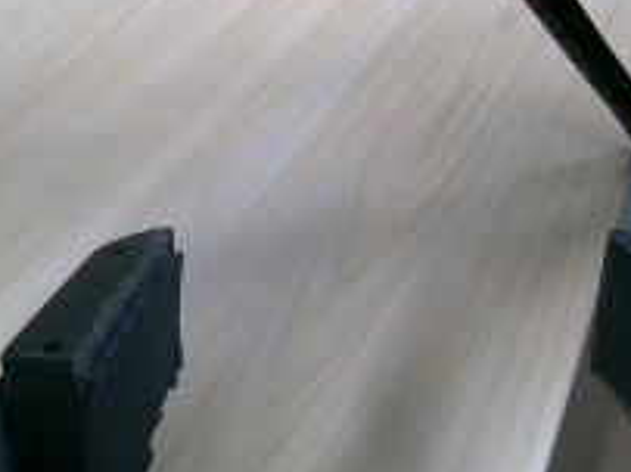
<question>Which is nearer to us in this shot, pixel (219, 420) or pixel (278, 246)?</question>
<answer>Comparing pixel (219, 420) with pixel (278, 246), the nearer to the camera is pixel (219, 420).</answer>
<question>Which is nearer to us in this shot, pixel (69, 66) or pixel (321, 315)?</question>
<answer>Comparing pixel (69, 66) with pixel (321, 315), the nearer to the camera is pixel (321, 315).</answer>
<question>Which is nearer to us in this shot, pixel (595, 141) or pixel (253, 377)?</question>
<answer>Comparing pixel (595, 141) with pixel (253, 377), the nearer to the camera is pixel (253, 377).</answer>
